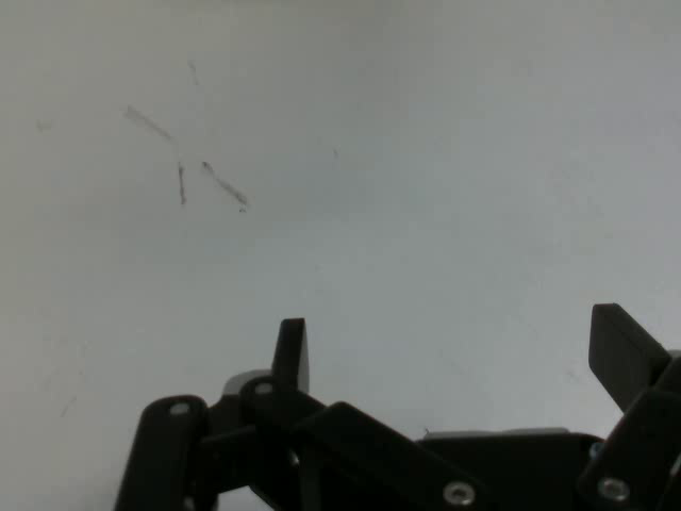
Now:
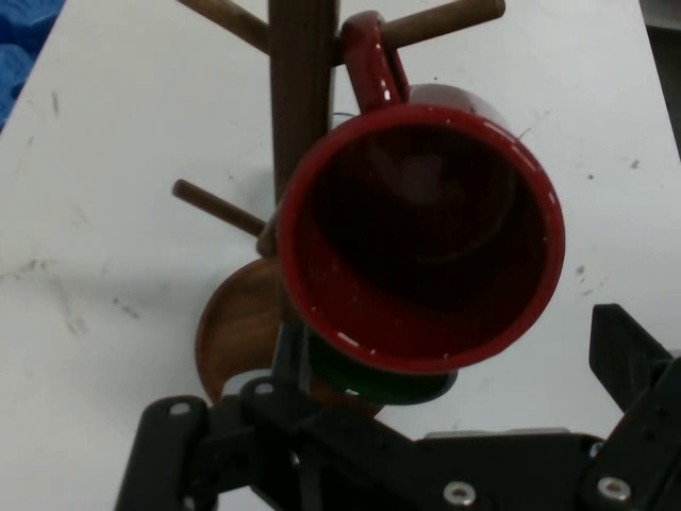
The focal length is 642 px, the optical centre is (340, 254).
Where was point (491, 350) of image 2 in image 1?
out of view
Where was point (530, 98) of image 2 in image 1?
out of view
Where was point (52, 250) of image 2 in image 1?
out of view
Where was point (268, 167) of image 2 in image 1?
out of view
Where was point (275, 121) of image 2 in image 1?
out of view
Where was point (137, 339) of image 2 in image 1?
out of view
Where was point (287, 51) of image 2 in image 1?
out of view
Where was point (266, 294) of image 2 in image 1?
out of view
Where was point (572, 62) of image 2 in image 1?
out of view
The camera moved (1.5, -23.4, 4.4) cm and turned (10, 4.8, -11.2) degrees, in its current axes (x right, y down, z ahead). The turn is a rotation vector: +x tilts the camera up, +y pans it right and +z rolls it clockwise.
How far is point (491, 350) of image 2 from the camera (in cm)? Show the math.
Same point in image 1: out of view, so can't triangulate
Depth by eye: about 23.1 cm
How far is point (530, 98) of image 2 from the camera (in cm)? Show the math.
Same point in image 1: out of view, so can't triangulate
Depth by eye: about 60.9 cm
